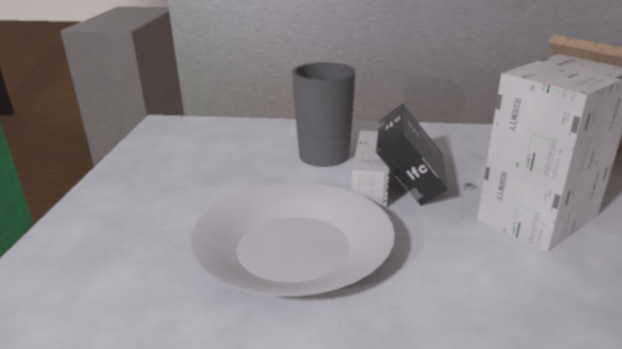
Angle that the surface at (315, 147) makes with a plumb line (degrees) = 4
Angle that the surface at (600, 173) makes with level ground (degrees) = 90
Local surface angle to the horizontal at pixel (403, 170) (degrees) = 90
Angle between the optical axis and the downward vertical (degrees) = 63
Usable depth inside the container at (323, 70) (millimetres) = 101
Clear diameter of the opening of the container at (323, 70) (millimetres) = 65
